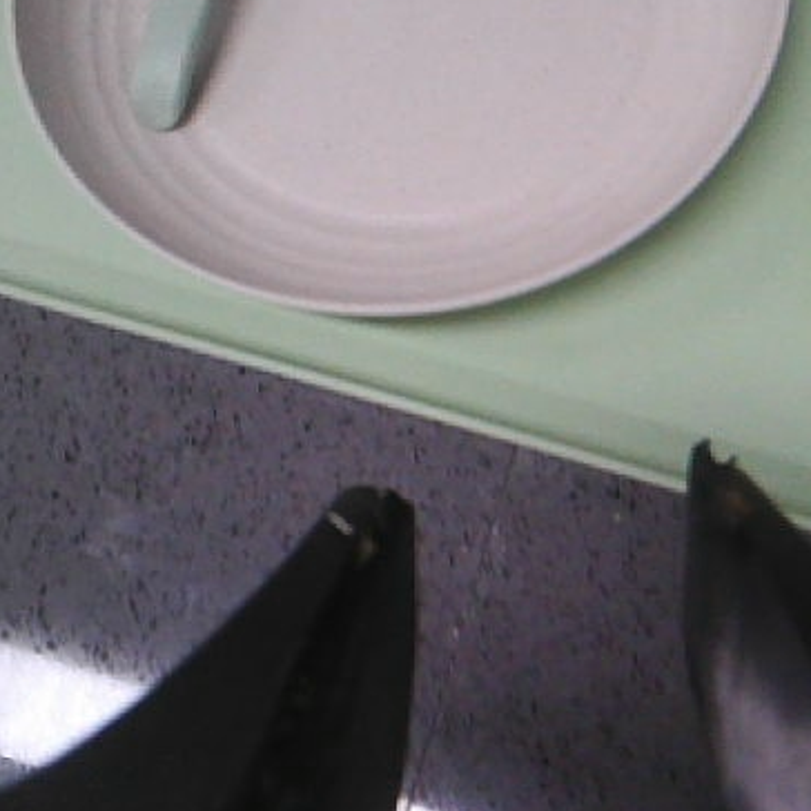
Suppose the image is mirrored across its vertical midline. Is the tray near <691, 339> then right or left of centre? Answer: left
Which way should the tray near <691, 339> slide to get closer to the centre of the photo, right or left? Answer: left
